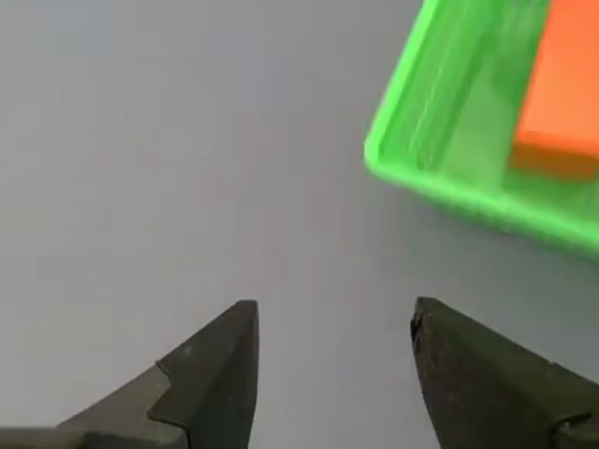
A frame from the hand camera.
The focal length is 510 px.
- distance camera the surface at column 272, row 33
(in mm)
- 240 mm
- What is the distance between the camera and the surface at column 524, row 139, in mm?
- 170 mm
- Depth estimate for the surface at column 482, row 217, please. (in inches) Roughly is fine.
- 8 in
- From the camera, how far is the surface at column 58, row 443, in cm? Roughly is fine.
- 3 cm
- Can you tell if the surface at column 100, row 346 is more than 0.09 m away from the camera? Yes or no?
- yes
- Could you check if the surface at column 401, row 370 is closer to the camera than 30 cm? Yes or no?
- yes
